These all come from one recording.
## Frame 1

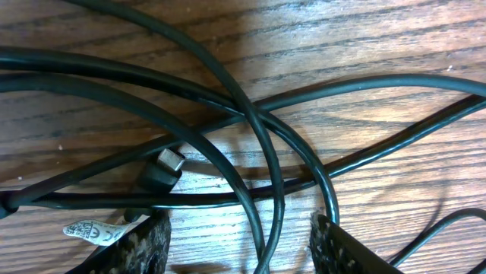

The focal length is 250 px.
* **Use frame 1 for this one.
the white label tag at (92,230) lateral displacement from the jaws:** Left 5.0 cm.
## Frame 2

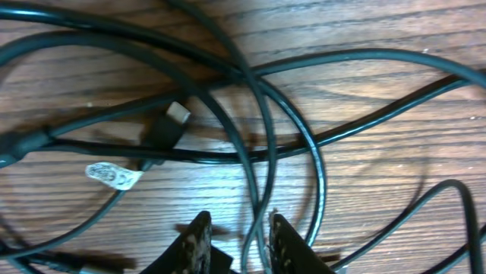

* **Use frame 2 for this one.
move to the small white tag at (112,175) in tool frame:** Left 5.1 cm; up 1.6 cm; forward 1.1 cm.
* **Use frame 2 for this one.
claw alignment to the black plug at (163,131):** Left 3.1 cm; up 3.1 cm.
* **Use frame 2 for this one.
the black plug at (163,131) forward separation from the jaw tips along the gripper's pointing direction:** 1.9 cm.
